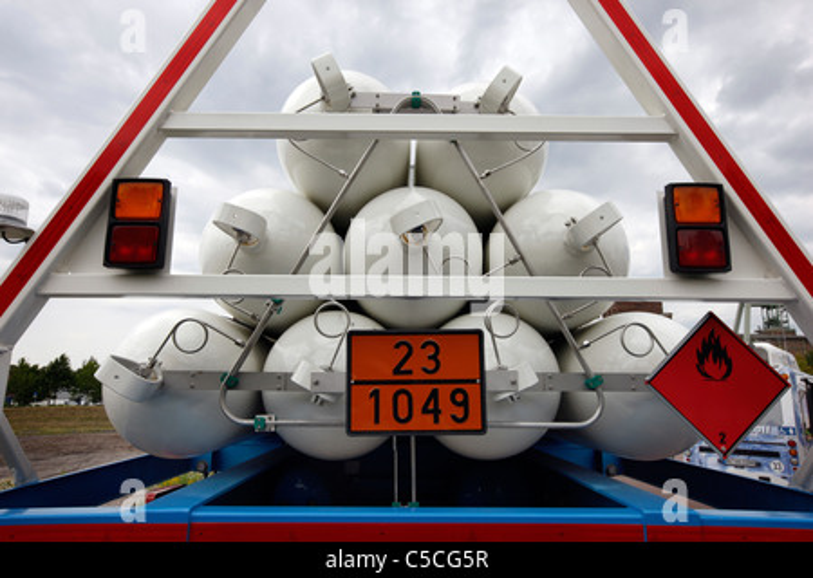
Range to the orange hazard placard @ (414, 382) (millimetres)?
Somewhere near 1660 mm.
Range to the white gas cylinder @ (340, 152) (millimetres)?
Somewhere near 2375 mm.
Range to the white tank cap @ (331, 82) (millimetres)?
Somewhere near 2029 mm.
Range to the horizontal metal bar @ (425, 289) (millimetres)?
Somewhere near 1635 mm.
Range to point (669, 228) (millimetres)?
Somewhere near 1680 mm.
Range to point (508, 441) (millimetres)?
Somewhere near 2091 mm.
